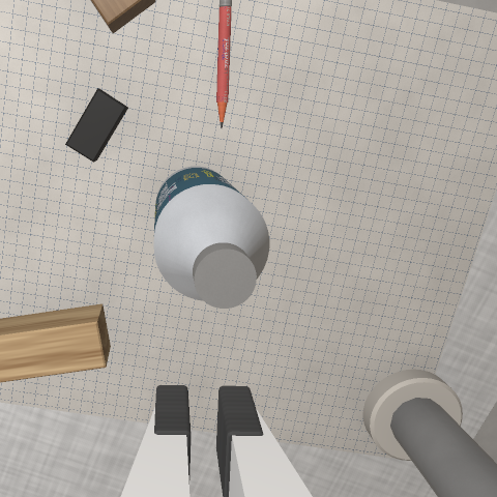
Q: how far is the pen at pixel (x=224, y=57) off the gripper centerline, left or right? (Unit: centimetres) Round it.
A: right 3 centimetres
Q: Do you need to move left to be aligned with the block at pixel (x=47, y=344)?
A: yes
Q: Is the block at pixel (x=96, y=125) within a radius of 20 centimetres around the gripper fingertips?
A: no
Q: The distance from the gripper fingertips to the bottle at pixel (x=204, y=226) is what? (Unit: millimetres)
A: 146 millimetres
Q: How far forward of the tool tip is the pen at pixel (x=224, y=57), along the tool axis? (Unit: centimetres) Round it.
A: 31 centimetres
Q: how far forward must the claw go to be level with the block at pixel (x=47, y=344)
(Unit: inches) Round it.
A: 11 inches
